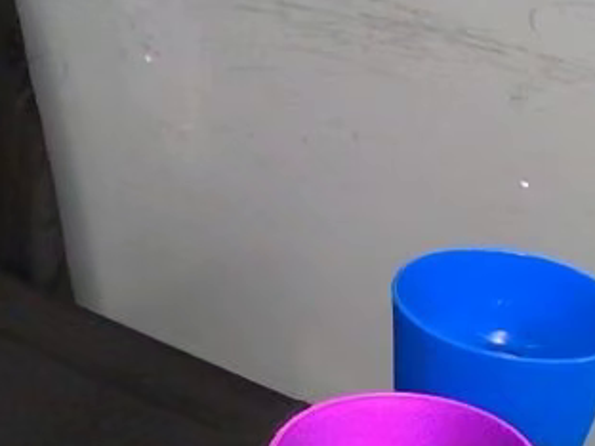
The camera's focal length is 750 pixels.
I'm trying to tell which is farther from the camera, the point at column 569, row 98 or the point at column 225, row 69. the point at column 225, row 69
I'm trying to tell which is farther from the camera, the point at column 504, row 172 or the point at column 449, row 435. the point at column 504, row 172
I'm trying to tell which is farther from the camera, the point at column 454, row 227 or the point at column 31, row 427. the point at column 454, row 227
